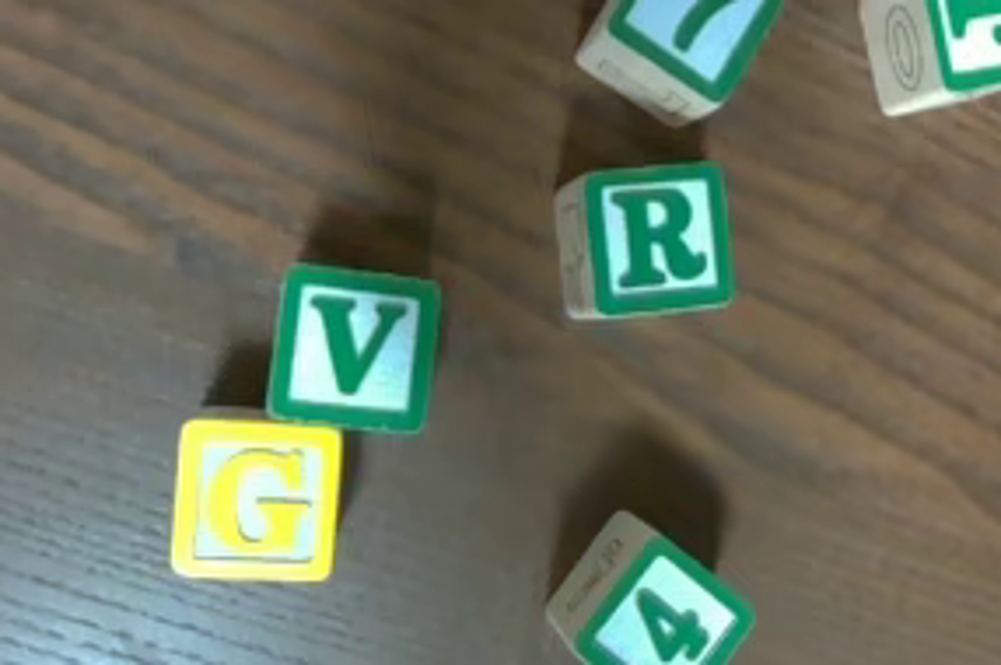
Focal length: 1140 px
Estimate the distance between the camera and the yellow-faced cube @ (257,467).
Estimated at 21.8 cm.

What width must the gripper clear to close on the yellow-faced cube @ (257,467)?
Best guess: 3.0 cm.

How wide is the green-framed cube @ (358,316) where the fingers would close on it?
Roughly 2.9 cm.

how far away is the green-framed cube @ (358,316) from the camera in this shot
I'd estimate 22.1 cm.

